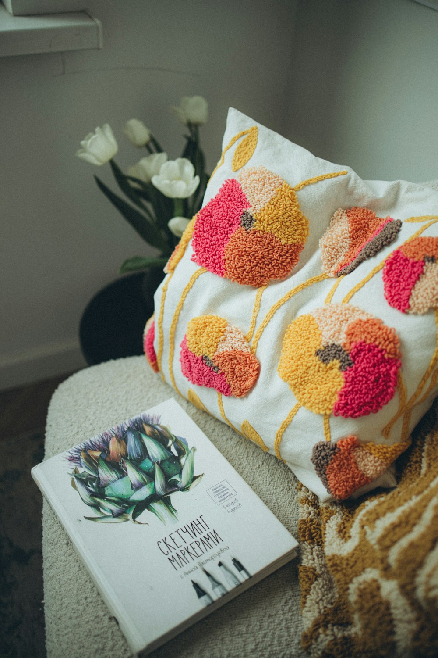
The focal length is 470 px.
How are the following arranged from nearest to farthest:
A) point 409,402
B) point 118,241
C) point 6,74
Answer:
point 409,402 < point 6,74 < point 118,241

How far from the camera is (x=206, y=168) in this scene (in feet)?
4.00

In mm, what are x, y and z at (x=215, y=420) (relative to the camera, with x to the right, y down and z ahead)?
(-5, 146, 757)

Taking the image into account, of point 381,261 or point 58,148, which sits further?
point 58,148

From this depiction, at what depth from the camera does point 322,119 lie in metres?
1.04

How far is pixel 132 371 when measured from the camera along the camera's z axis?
854 millimetres

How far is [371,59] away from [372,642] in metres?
0.91

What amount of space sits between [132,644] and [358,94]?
3.15 ft

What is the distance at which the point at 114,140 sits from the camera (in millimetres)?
918

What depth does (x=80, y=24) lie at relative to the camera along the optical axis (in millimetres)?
857

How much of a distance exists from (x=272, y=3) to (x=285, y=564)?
1077 mm

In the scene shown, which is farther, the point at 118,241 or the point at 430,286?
the point at 118,241

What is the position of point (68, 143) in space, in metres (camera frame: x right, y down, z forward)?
(-0.33, -0.40, 1.03)

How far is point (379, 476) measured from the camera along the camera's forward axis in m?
0.60

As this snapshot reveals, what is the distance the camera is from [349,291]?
0.61 m

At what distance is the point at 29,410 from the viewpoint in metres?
1.26

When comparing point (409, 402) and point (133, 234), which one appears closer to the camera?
point (409, 402)

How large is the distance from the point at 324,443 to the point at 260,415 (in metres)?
0.10

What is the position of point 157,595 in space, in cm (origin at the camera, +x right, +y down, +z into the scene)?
(-7, 31, 55)

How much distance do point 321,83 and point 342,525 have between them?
881 mm

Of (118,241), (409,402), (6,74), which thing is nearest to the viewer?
(409,402)

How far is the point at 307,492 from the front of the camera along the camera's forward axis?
0.65m

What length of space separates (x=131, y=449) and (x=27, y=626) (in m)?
0.51
